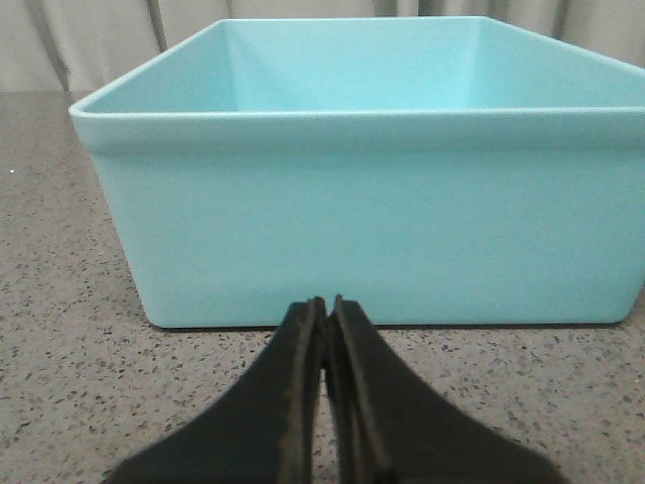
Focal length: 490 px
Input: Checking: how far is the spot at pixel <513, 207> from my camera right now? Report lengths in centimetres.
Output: 18.9 centimetres
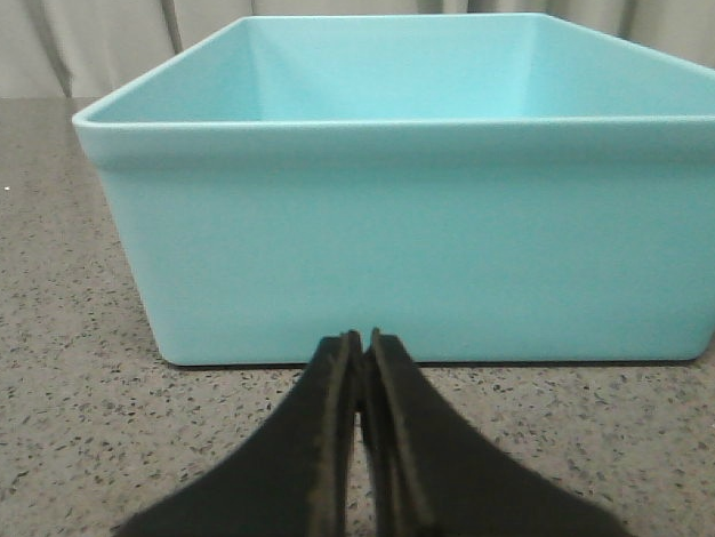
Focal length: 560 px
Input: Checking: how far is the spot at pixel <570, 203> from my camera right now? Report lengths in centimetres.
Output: 18.3 centimetres
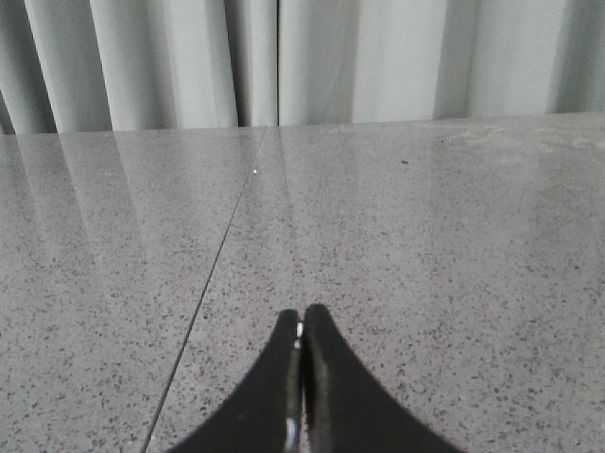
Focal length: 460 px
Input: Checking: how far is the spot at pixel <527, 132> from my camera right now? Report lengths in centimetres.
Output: 59.2 centimetres
